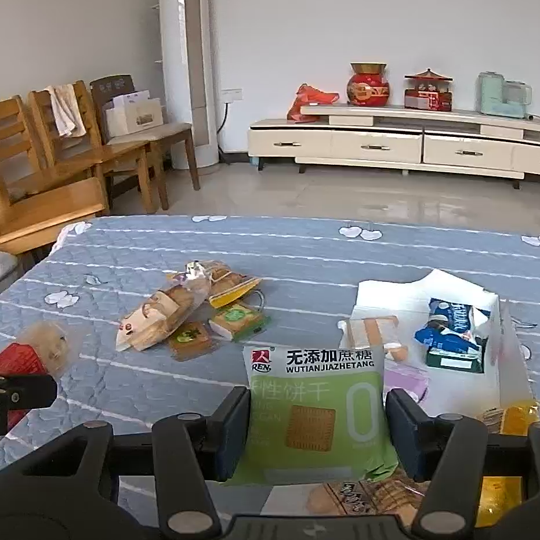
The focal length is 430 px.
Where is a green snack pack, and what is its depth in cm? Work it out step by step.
Pixel: (319, 427)
Edges: (312, 482), (314, 349)
Span in pixels = sqrt((314 - 312)^2 + (482 - 349)^2) = 133 px
Real span ≈ 4.2 cm
Depth = focal length * real span / span in pixels = 430 * 4.2 / 133 = 13.6 cm
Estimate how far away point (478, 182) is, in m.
2.57
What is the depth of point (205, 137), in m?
2.73
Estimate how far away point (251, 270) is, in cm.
56.8
